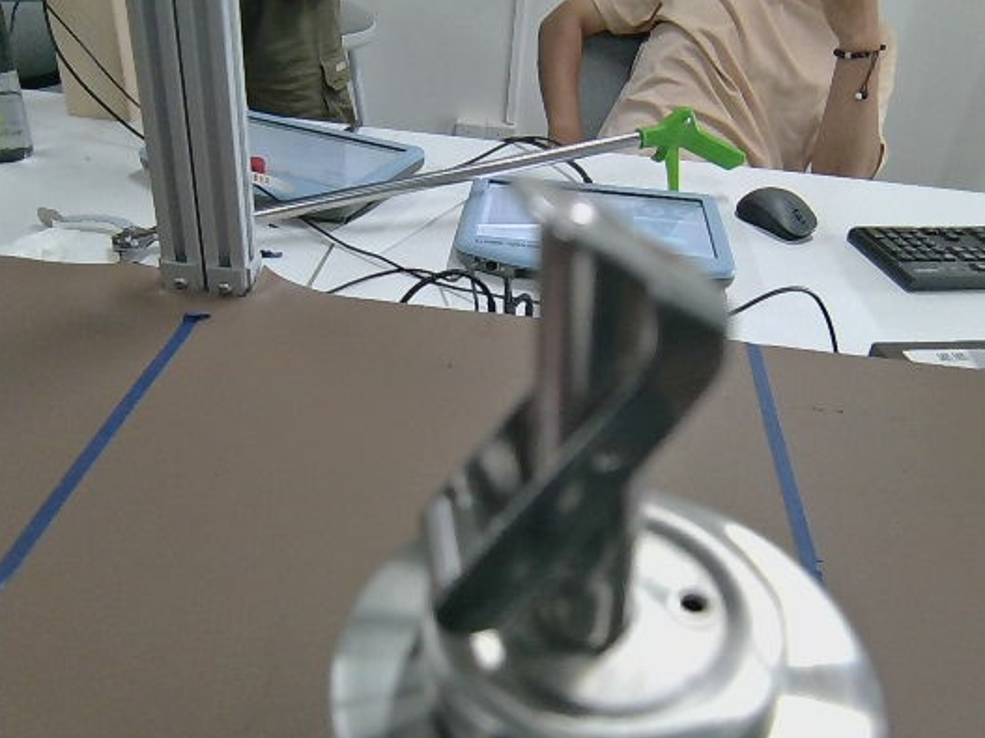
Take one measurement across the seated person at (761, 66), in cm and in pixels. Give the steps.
Real size ≈ 62.0 cm
Opposite edges: (539, 66), (892, 66)
Size in the image = 892 - 539 = 353 px
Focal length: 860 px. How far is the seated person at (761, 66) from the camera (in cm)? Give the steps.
Depth = focal length · real size / size in the image = 860 · 62.0 / 353 = 151.0 cm
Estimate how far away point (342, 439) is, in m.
0.513
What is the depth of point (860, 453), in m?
0.542
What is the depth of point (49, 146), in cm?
112.7
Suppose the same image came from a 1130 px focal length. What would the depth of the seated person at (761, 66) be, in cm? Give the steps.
Depth = focal length · real size / size in the image = 1130 · 62.0 / 353 = 198.5 cm
